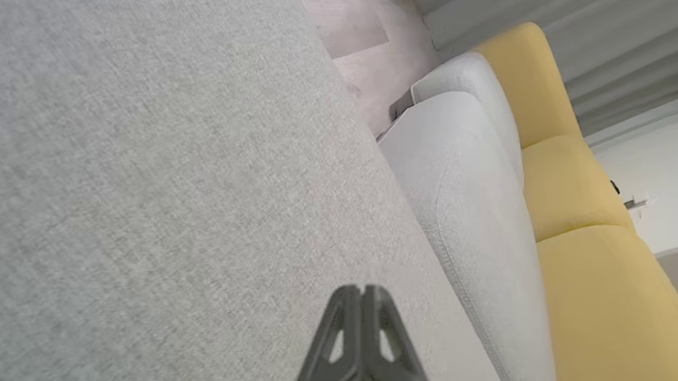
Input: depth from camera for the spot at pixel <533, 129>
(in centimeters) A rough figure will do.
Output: I'd estimate 271 cm.
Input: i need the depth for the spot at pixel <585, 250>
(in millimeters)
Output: Close to 1472 mm.
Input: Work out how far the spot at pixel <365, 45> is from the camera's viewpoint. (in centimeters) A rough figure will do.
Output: The spot at pixel <365, 45> sits about 191 cm away.
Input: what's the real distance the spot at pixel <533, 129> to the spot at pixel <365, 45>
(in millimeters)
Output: Straight line: 1281 mm.
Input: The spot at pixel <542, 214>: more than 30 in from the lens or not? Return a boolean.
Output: True
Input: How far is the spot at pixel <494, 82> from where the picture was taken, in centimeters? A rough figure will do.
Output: I'd estimate 238 cm.
